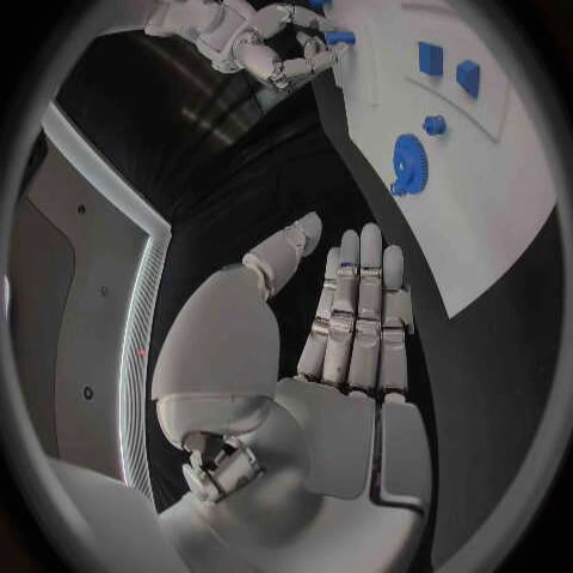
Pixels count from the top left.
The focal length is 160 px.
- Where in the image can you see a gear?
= (410, 161)
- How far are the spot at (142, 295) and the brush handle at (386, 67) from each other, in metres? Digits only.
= Not visible.
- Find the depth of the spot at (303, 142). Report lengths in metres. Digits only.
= 0.97
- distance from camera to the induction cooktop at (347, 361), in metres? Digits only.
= Can't see any induction cooktop.
